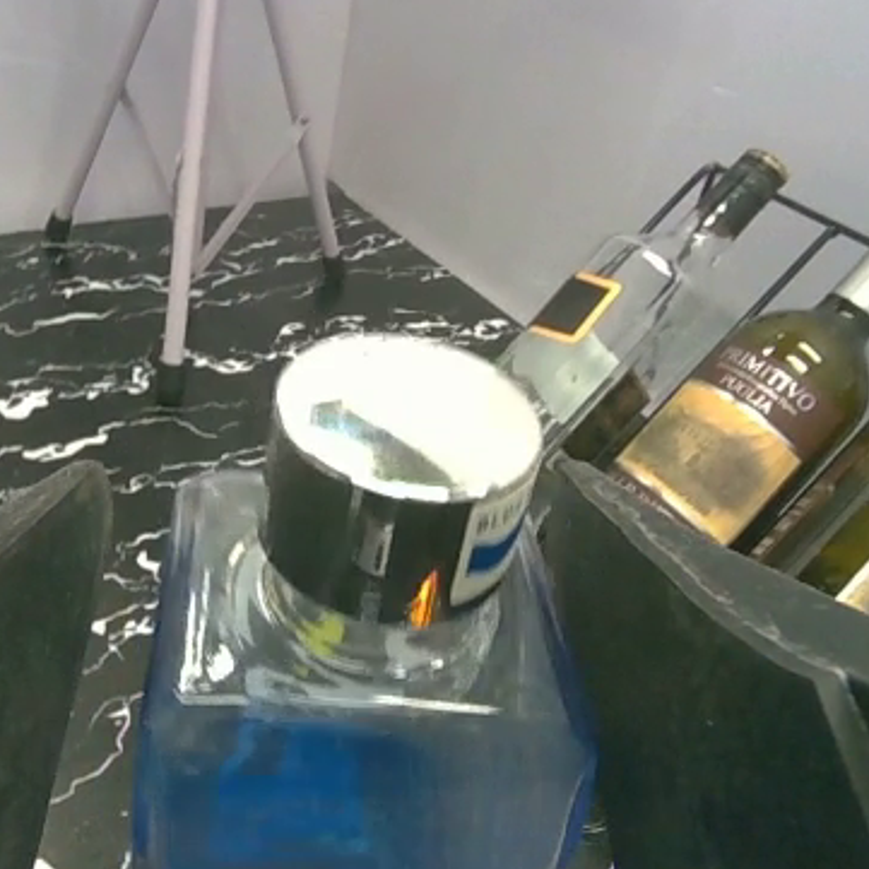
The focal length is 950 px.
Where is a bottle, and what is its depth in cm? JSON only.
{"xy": [364, 754], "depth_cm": 10.6}
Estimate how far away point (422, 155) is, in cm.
88.9
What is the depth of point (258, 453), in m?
0.601
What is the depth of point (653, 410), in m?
0.515
